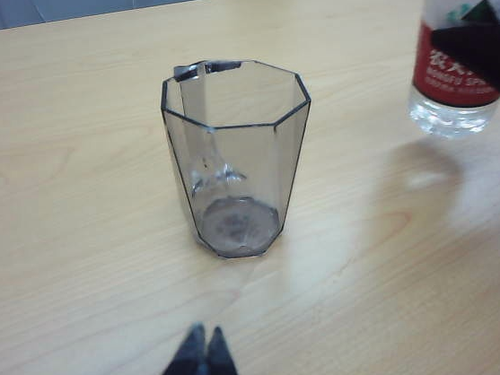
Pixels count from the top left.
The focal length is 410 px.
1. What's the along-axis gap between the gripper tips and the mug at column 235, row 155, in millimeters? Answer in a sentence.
Ignoring sideways offset, the mug at column 235, row 155 is ahead of the fingertips along the tool axis by 118 mm.
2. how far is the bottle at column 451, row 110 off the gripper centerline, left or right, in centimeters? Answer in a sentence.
I need to move sideways to line up with the bottle at column 451, row 110, and the move is 15.5 cm to the right.
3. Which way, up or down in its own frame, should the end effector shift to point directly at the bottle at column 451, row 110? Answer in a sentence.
For pointing at the bottle at column 451, row 110, the required vertical shift in the gripper's own frame is down.
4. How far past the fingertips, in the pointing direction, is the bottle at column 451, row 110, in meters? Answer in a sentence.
The along-axis distance from the fingertips to the bottle at column 451, row 110 works out to 0.221 m.
